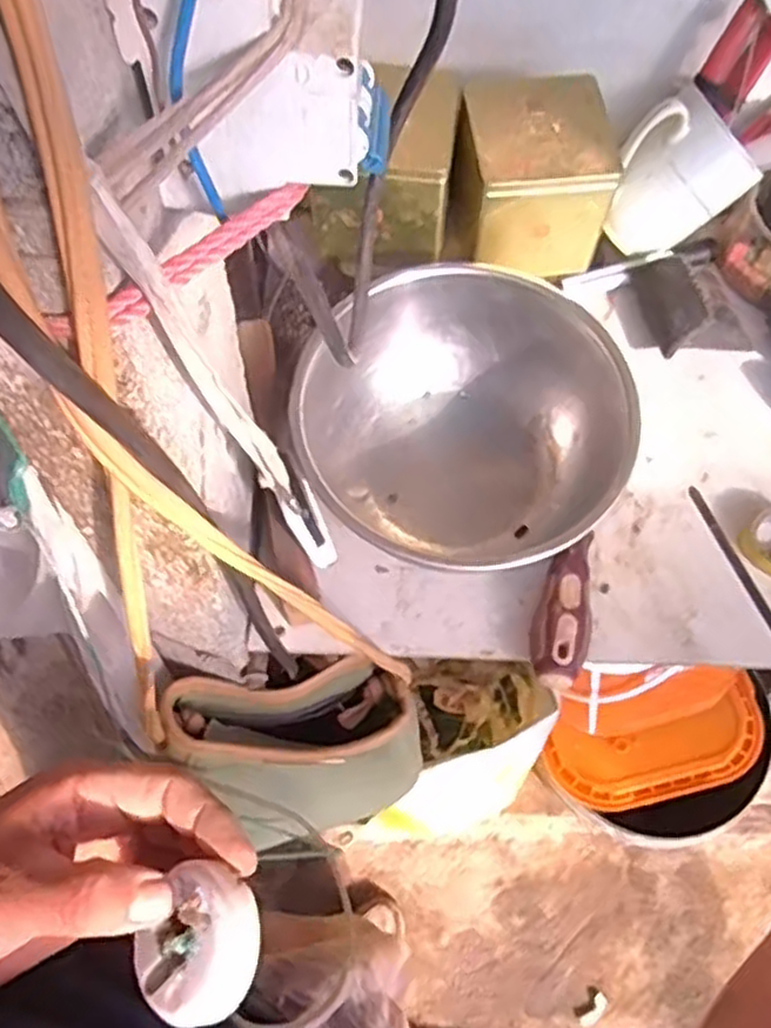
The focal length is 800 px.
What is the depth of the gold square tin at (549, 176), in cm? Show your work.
Edges: (538, 77), (540, 277)
Real size ~ 12.7 cm
Size in pixels = sqrt((540 - 538)**2 + (277 - 77)**2) = 200 px
Depth = focal length * real size / size in pixels = 800 * 12.7 / 200 = 50.8 cm
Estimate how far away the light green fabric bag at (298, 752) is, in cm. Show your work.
Edges: (164, 752), (422, 754)
Real size ~ 18.0 cm
Size in pixels = sqrt((422 - 164)**2 + (754 - 752)**2) = 258 px
Depth = focal length * real size / size in pixels = 800 * 18.0 / 258 = 55.8 cm
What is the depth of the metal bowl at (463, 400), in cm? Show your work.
Edges: (287, 413), (641, 413)
Real size ~ 22.1 cm
Size in pixels = 641 - 287 = 354 px
Depth = focal length * real size / size in pixels = 800 * 22.1 / 354 = 49.9 cm
